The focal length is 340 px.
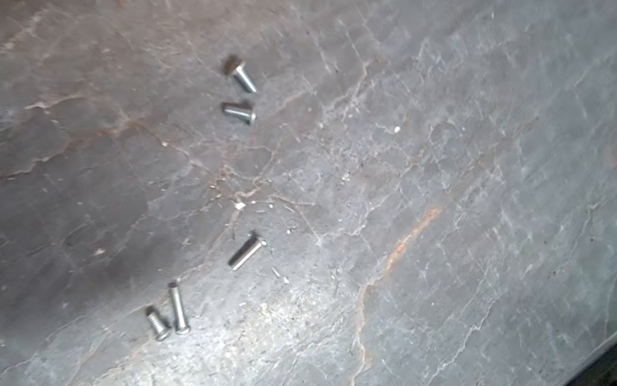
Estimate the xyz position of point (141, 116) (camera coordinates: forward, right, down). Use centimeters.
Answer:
(15.4, -8.0, -3.5)

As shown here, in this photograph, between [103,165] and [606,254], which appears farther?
[606,254]

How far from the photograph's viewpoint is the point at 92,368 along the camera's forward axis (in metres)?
0.138

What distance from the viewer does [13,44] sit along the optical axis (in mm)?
129

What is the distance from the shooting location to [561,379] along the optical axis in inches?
11.86

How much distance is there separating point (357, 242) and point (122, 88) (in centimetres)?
15.1

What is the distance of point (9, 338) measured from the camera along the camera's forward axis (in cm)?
12.3

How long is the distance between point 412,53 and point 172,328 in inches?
8.22

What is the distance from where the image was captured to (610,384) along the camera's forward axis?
314 mm

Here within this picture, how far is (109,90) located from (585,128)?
0.348 m

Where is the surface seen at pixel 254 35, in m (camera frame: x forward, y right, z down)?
(0.184, -0.030, -0.077)

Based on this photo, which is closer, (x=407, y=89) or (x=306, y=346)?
(x=306, y=346)

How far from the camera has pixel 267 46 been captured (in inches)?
7.37

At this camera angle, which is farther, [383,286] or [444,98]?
[444,98]

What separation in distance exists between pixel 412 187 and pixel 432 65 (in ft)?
0.244

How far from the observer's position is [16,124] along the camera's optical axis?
0.128 meters

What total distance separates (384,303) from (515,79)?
0.179m

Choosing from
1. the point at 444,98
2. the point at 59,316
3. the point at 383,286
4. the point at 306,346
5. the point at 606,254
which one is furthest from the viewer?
the point at 606,254

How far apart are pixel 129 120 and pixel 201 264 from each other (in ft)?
0.245

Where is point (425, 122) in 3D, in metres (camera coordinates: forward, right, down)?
(0.239, 0.071, -0.041)

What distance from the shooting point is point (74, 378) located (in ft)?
0.441

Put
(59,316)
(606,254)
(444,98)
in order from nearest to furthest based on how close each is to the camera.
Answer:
(59,316) < (444,98) < (606,254)

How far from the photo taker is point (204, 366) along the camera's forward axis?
0.164 meters
